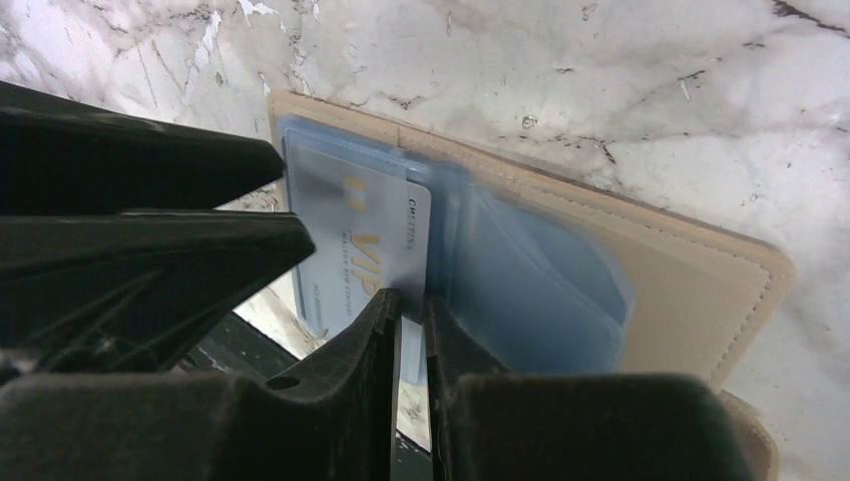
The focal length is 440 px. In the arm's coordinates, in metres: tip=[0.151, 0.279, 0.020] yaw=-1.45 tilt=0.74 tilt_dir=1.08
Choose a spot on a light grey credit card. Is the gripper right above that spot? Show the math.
Light grey credit card: at (361, 209)
Spot straight below the gripper: (427, 287)
Error right in the picture ~ -0.019 m
Error up in the picture ~ 0.028 m
Picture right, in the arm's axes = (cos(yaw), sin(yaw)) = (cos(-1.45), sin(-1.45)) = (0.121, -0.993)
Picture up, in the arm's axes = (-sin(yaw), cos(yaw)) = (0.993, 0.121)
Move = error right * picture right + error up * picture up = -0.019 * (0.121, -0.993) + 0.028 * (0.993, 0.121) = (0.026, 0.022) m
Goal = tip + move = (0.151, 0.279) + (0.026, 0.022) = (0.177, 0.301) m
Length of the move = sqrt(0.026**2 + 0.022**2) = 0.034 m
Lined up (within 0.02 m)? 0.034 >= 0.02, so no
